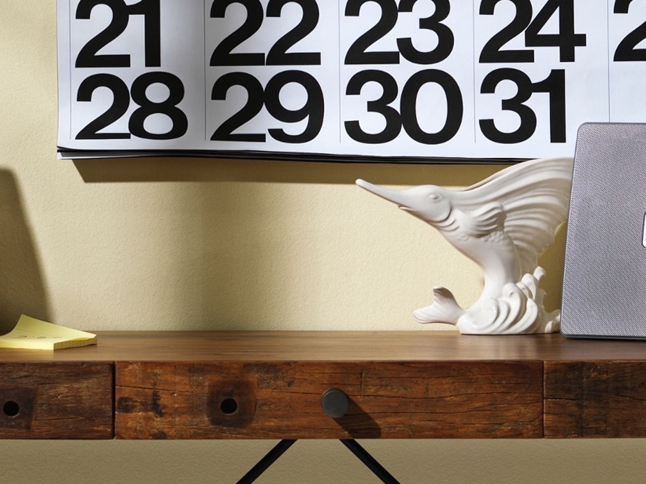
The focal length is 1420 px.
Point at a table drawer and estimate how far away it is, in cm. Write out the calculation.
Position in the image: (303, 396)
Endpoints: (115, 400), (539, 400)
Span in the image = 539 - 115 = 424 px
Real span ~ 47.0 cm
Depth = focal length * real span / span in the image = 1420 * 47.0 / 424 = 157.4 cm
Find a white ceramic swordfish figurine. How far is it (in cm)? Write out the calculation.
Position in the image: (495, 243)
Endpoints: (493, 333), (497, 172)
Span in the image = sqrt((497 - 493)**2 + (333 - 172)**2) = 161 px
Real span ~ 20.5 cm
Depth = focal length * real span / span in the image = 1420 * 20.5 / 161 = 180.8 cm
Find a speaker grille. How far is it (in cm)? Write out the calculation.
Position in the image: (617, 229)
Endpoints: (605, 334), (628, 123)
Span in the image = sqrt((628 - 605)**2 + (334 - 123)**2) = 212 px
Real span ~ 26.3 cm
Depth = focal length * real span / span in the image = 1420 * 26.3 / 212 = 176.2 cm
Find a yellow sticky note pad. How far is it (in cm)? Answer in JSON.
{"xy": [39, 336], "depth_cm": 175.7}
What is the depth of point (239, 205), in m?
1.98
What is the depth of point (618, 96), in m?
1.94
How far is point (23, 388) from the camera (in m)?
1.59
